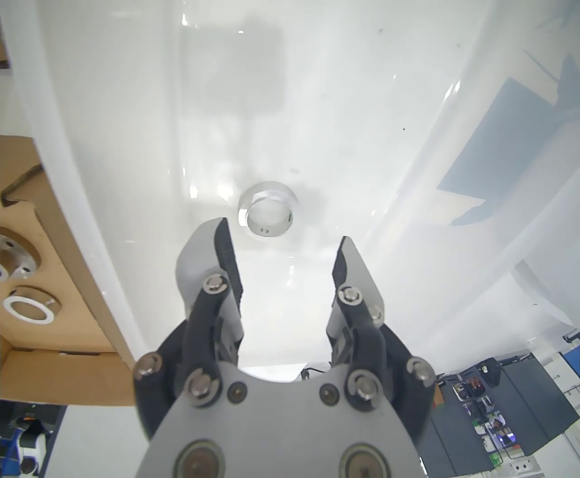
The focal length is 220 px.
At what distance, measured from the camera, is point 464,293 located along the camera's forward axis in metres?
0.334

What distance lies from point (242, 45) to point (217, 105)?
3.4 centimetres

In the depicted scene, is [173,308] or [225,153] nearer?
[225,153]

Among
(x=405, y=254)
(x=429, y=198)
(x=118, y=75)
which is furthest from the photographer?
(x=405, y=254)

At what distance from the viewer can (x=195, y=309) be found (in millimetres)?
82

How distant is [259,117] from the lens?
0.441ft

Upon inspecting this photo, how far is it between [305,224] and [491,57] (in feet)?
0.554

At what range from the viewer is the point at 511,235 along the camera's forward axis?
0.248m

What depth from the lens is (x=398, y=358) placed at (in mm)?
72

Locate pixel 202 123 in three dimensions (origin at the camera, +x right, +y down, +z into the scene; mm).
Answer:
(-50, -74, 132)

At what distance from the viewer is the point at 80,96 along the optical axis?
0.113 meters

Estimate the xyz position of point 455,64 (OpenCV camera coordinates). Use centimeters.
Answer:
(10.9, -11.2, 12.4)

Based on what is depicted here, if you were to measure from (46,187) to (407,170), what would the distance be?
8.98 inches

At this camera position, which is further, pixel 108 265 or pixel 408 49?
pixel 108 265

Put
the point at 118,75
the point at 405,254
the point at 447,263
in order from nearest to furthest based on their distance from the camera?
the point at 118,75
the point at 405,254
the point at 447,263

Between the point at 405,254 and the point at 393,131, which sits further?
the point at 405,254

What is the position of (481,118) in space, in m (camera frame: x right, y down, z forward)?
(0.148, -0.092, 0.149)

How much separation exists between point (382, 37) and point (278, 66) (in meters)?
0.061

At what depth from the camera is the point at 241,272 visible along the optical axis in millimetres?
223

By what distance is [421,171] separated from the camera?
0.170 m

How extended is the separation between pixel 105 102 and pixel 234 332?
147 mm

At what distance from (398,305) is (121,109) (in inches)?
14.75

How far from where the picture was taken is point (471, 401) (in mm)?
3549
